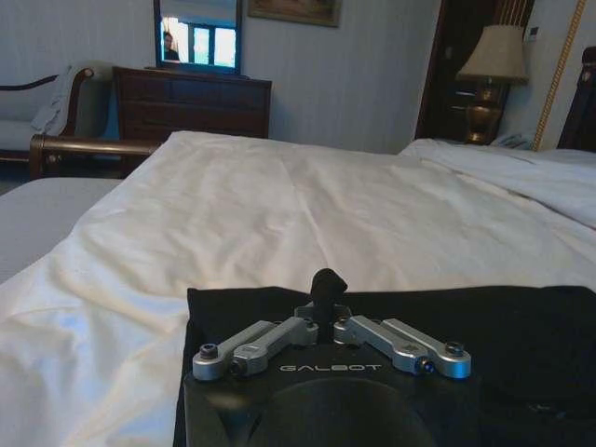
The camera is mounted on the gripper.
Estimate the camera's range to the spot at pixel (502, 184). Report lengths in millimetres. Approximately 1142 millimetres.
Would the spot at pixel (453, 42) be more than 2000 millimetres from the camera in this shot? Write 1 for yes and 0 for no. 1
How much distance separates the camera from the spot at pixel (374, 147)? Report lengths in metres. Approximately 3.732 metres.
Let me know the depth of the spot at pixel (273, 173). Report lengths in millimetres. Approximately 946 millimetres.
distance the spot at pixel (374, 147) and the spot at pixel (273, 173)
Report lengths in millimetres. Approximately 2985 millimetres.
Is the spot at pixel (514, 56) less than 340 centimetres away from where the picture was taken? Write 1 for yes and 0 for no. 1
